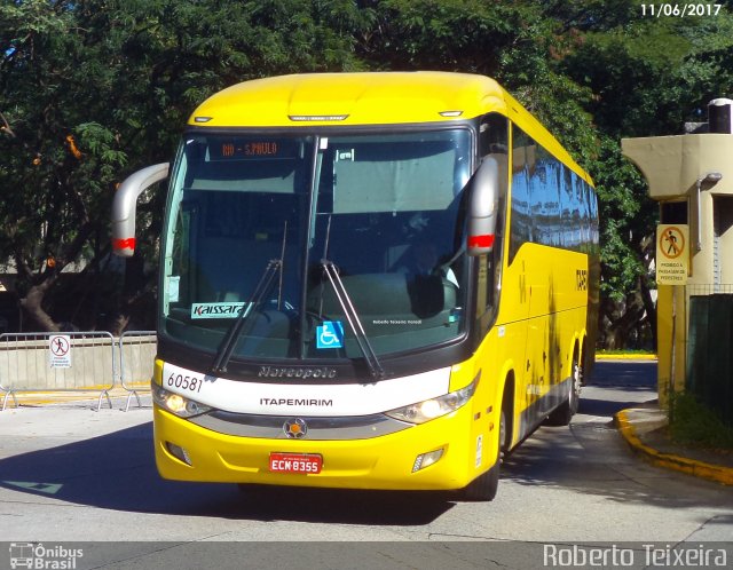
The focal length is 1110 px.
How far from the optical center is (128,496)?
10.7 m

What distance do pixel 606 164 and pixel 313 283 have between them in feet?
80.0

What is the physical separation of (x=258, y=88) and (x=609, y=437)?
8066 mm

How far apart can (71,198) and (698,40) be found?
61.9ft

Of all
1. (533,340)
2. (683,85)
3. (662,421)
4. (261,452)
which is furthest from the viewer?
(683,85)

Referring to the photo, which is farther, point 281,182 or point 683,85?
point 683,85

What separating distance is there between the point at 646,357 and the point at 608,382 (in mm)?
8220

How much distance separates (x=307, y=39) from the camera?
25.9 m

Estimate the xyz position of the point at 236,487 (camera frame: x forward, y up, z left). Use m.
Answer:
(11.26, -2.05, 1.32)

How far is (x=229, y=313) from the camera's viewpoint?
29.7 feet

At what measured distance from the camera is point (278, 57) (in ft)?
81.4

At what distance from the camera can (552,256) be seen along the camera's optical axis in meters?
13.6

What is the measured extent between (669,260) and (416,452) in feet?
21.2

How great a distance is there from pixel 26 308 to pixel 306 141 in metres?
25.0

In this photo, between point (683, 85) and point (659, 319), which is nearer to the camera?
point (659, 319)

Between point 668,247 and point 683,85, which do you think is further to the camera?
point 683,85

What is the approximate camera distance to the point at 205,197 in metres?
9.31

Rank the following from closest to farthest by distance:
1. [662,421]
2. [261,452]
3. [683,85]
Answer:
[261,452] < [662,421] < [683,85]

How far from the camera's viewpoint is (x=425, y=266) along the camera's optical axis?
29.1 ft

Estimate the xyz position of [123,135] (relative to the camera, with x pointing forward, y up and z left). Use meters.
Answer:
(27.97, 3.77, 6.13)

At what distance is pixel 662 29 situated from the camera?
3203 centimetres

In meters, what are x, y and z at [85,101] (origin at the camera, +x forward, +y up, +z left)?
(27.95, 4.63, 7.08)

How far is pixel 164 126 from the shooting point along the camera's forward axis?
2641cm
